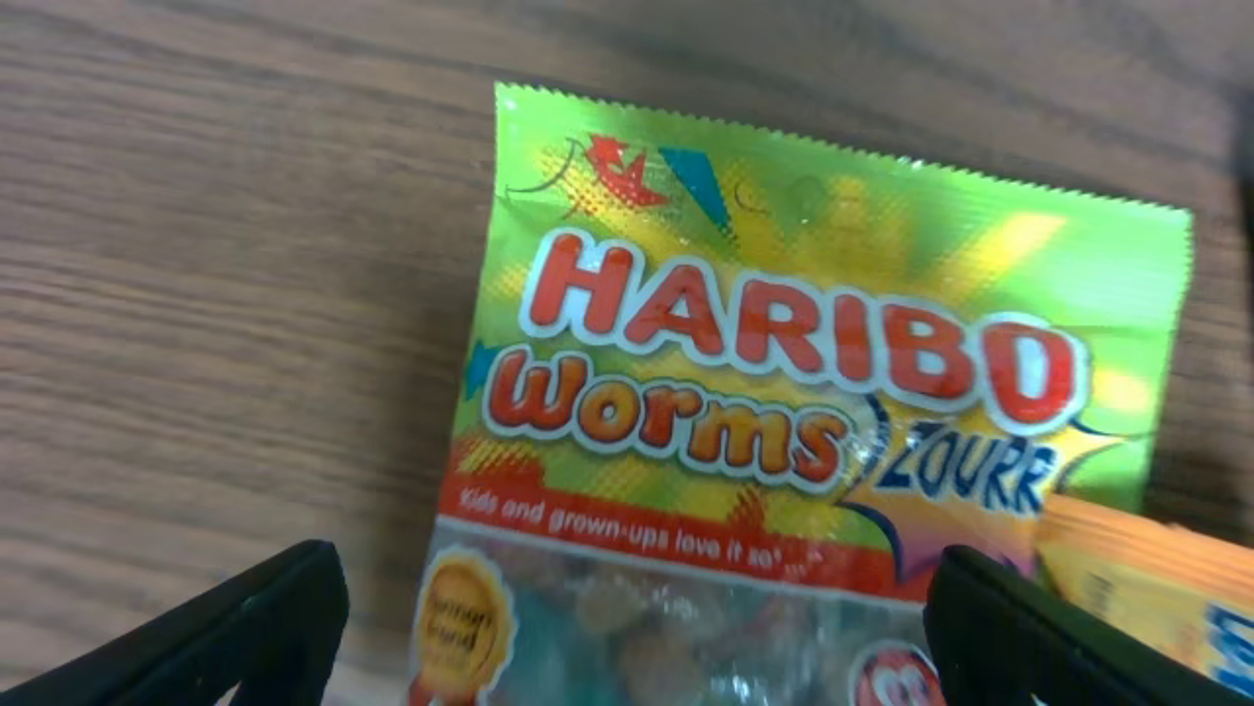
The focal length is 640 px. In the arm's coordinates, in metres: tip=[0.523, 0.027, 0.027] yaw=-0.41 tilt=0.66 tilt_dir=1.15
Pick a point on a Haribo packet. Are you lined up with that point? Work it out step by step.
Haribo packet: at (819, 342)
Going straight down, the gripper lands at: (625, 569)
Gap right in the image: about 0.036 m
Gap up in the image: about 0.041 m
Image right, in the arm's axes = (cos(yaw), sin(yaw)) = (cos(-0.41), sin(-0.41)) = (0.917, -0.399)
Image up, in the arm's axes = (-sin(yaw), cos(yaw)) = (0.399, 0.917)
Move = gap right * image right + gap up * image up = 0.036 * (0.917, -0.399) + 0.041 * (0.399, 0.917) = (0.049, 0.023) m
New position = tip + move = (0.523, 0.027) + (0.049, 0.023) = (0.572, 0.050) m
Length of the move = sqrt(0.049^2 + 0.023^2) = 0.054 m
Lined up (within 0.02 m)? 0.054 >= 0.02, so no
